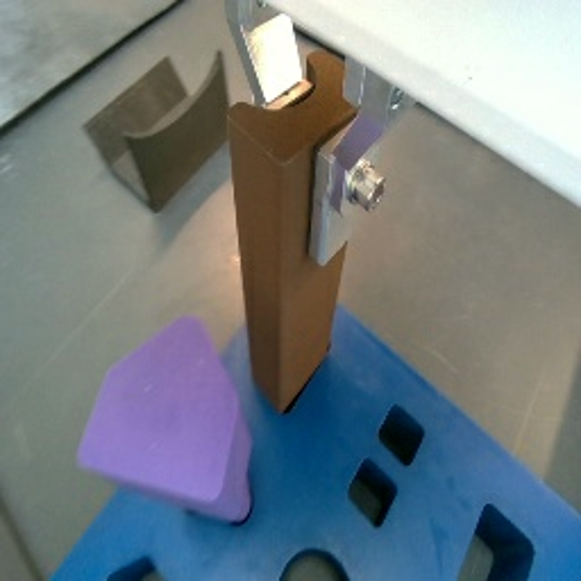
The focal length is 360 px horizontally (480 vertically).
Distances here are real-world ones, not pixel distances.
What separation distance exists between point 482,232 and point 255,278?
0.276 meters

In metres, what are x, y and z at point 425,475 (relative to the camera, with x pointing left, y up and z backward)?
(-0.085, -0.082, -0.211)

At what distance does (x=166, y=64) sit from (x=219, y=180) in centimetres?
13.7

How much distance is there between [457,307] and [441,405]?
0.108m

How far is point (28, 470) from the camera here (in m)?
0.271

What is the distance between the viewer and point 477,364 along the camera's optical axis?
290 mm

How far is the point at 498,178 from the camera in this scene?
37.1cm

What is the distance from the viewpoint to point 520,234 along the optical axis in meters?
0.340

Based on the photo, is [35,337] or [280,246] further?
[35,337]

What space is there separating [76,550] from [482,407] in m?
0.288

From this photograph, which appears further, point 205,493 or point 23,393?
point 23,393

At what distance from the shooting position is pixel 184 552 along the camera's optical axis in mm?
200

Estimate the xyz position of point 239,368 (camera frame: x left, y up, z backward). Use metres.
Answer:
(0.030, -0.039, -0.244)

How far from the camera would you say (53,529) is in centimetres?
25.4

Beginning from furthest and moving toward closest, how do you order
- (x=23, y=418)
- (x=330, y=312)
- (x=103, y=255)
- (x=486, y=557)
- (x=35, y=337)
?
(x=103, y=255) → (x=35, y=337) → (x=23, y=418) → (x=486, y=557) → (x=330, y=312)

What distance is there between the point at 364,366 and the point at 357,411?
0.081 feet

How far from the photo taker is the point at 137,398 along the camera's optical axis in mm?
132

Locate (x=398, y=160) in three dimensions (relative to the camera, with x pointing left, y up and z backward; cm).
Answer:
(-12.5, 10.9, -38.8)

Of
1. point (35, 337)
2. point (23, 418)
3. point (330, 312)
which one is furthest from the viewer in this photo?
point (35, 337)

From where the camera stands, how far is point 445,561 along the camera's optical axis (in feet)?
0.634

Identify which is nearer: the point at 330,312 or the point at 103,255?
the point at 330,312

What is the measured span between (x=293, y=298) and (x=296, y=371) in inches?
2.20

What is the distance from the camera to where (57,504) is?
26.1cm
